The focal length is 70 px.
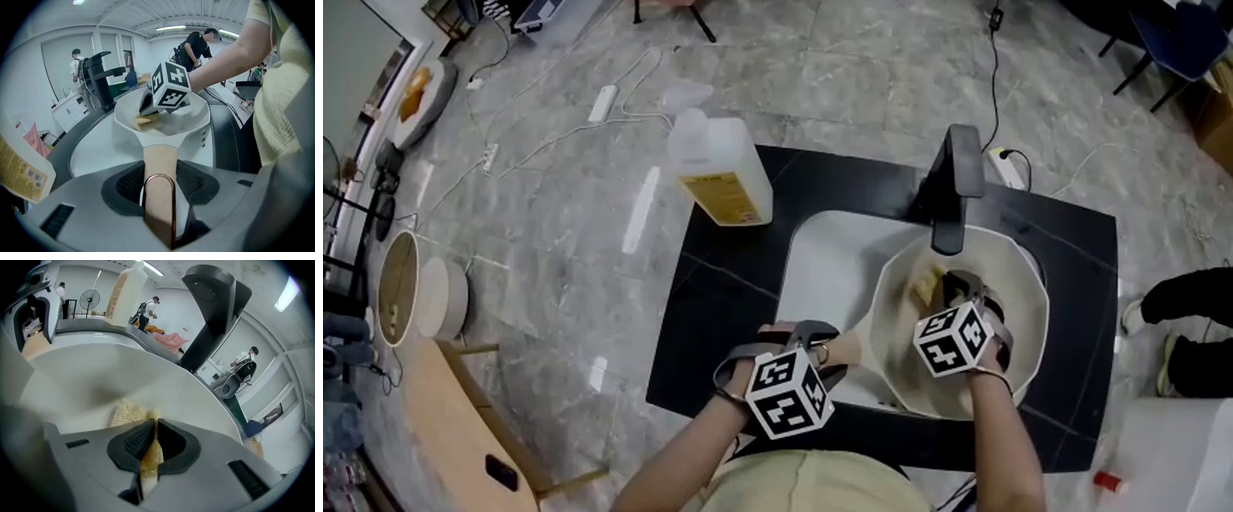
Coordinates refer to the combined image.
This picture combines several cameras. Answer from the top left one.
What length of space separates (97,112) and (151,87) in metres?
0.22

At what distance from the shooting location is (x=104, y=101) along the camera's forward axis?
230mm

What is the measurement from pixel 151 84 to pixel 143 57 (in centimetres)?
458.8

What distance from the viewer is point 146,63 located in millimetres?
3349

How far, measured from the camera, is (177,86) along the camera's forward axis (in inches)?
4.88

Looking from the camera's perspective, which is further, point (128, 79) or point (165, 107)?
point (128, 79)

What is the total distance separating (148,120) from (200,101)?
206mm

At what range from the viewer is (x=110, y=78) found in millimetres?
2256

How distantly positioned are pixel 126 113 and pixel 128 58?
14.179 feet

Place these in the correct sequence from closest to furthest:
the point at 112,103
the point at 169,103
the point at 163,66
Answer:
1. the point at 163,66
2. the point at 169,103
3. the point at 112,103

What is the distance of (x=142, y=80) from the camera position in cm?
234.6

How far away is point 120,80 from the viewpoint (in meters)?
2.70

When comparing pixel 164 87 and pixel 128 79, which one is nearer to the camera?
pixel 164 87

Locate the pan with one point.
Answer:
(196, 115)

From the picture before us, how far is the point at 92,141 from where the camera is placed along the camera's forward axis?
0.539ft

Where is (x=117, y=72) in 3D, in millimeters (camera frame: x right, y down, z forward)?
(-103, -128, 143)

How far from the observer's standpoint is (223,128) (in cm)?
15.3

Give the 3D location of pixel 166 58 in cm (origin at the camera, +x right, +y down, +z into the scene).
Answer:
(36.7, -375.6, 339.3)
